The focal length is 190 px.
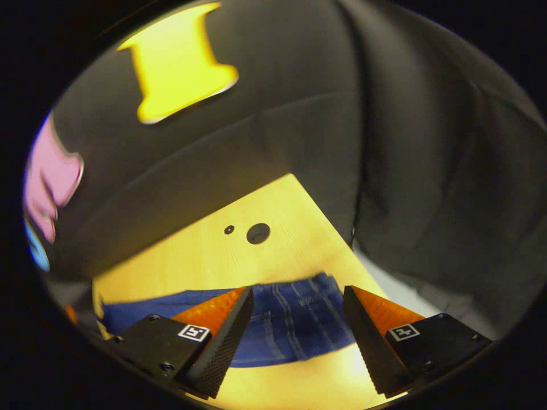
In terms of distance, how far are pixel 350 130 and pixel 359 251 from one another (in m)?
0.68

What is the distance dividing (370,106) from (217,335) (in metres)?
0.47

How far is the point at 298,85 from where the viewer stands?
0.26 meters

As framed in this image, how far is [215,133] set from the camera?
279 mm

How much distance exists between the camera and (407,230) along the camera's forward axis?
1.442 ft

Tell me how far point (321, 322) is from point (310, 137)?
0.38 m

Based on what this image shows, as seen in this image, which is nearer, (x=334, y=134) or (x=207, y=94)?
(x=207, y=94)

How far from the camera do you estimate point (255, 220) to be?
14.40 inches

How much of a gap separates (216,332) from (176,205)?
1.139 feet

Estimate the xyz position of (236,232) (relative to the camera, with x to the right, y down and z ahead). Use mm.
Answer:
(-77, 63, 361)

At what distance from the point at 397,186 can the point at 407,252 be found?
30.5cm

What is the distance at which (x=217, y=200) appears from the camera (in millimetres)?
390

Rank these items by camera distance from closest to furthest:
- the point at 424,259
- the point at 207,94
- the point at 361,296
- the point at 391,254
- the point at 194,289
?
the point at 361,296 → the point at 207,94 → the point at 194,289 → the point at 424,259 → the point at 391,254

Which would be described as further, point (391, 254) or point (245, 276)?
point (391, 254)

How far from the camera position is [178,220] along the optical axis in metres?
0.39

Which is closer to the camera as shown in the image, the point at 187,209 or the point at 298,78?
the point at 298,78

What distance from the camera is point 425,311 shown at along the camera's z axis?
1.633 feet

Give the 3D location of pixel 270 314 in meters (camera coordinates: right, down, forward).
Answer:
(-0.008, 0.176, 0.217)

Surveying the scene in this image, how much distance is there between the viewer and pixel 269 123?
0.30 metres

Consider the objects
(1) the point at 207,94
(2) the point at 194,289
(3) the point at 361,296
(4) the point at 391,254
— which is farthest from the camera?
(4) the point at 391,254

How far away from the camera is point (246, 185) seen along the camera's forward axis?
15.55 inches

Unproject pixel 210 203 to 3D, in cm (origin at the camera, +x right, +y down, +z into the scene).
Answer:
(-14.1, -0.4, 39.0)

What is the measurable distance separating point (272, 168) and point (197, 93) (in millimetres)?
238
